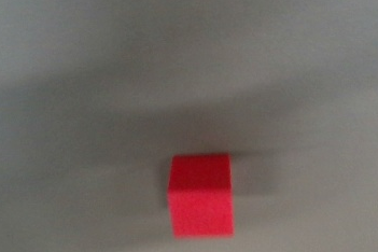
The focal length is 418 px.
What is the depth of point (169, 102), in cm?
24.6
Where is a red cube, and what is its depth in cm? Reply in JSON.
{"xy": [200, 196], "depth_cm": 23.4}
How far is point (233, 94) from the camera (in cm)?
24.1
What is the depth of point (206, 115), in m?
0.249
